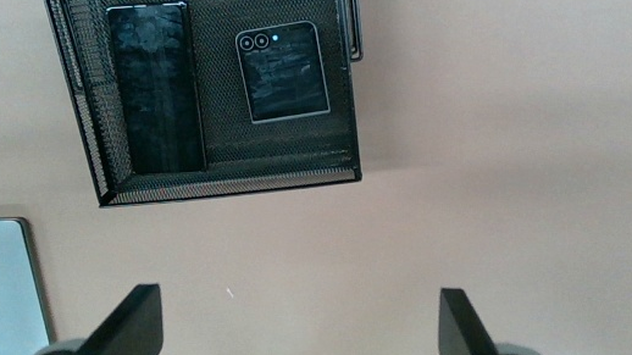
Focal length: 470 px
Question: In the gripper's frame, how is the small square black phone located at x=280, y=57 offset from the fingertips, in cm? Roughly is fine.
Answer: 4 cm left, then 9 cm up, then 27 cm forward.

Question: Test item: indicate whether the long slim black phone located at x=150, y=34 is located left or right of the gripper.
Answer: Left.

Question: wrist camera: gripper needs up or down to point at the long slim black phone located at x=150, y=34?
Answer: Up.

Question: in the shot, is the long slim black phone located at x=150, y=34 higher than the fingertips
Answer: Yes.

